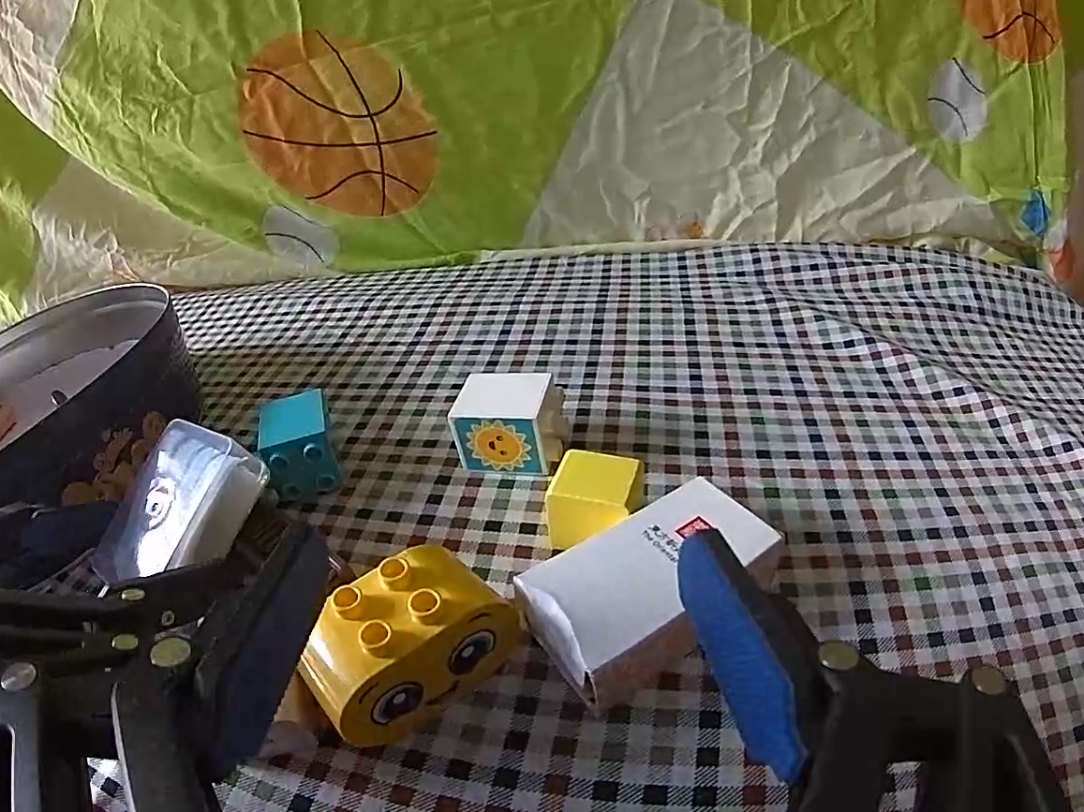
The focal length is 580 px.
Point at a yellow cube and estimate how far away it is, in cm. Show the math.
Pixel: (593, 488)
Edges: (544, 501), (641, 501)
Size in the image = 641 − 544 = 97 px
True size ≈ 3.3 cm
Distance = focal length × true size / size in the image = 580 × 3.3 / 97 = 19.7 cm
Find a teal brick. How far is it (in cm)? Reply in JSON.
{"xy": [302, 436], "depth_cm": 23.2}
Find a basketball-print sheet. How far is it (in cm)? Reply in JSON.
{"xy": [495, 18], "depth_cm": 33.6}
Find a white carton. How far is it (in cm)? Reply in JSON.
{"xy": [645, 582], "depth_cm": 15.6}
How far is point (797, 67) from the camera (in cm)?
32.4
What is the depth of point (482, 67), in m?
0.358
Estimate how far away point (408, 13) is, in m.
0.335
